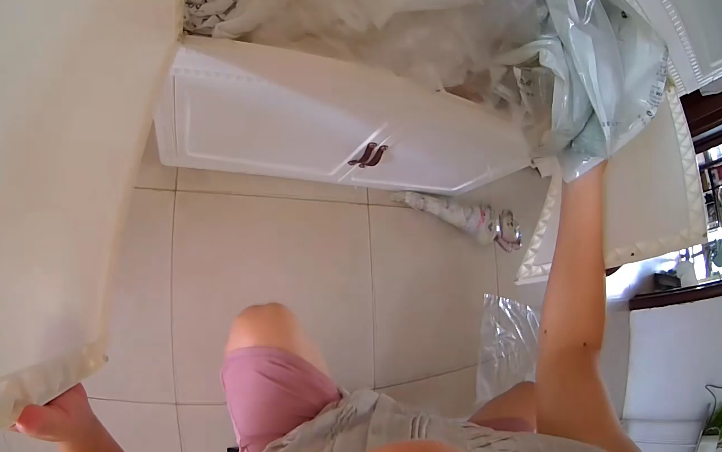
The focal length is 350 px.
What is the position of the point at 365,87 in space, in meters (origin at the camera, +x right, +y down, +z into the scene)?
(0.010, -0.207, 0.491)

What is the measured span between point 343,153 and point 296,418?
1.667ft

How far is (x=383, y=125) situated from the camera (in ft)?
2.011

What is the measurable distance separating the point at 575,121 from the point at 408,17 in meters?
0.242

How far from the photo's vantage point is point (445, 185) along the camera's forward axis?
960mm

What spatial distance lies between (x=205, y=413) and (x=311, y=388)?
1.391ft

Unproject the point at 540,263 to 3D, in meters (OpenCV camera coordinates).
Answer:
(0.284, 0.060, 0.491)

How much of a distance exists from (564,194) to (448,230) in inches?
26.09

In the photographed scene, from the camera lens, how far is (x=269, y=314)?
462 mm

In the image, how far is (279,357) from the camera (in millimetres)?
430

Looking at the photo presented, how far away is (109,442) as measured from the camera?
0.208m

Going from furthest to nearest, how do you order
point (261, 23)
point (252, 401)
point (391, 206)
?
point (391, 206), point (252, 401), point (261, 23)

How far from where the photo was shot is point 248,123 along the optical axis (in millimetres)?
569

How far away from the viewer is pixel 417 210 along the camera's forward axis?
97.6cm

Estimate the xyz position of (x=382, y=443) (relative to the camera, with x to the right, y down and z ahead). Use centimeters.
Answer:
(3.1, 24.3, 33.3)

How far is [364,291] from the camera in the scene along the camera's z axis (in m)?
0.887

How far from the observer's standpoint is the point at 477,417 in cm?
64.6

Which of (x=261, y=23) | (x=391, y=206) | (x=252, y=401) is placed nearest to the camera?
(x=261, y=23)

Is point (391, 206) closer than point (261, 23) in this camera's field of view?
No

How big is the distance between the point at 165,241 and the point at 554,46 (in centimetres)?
79.4

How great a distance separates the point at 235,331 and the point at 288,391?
111 mm
